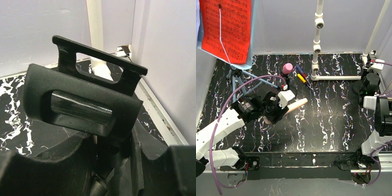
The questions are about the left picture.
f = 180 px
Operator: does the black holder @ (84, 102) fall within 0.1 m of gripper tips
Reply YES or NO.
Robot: YES.
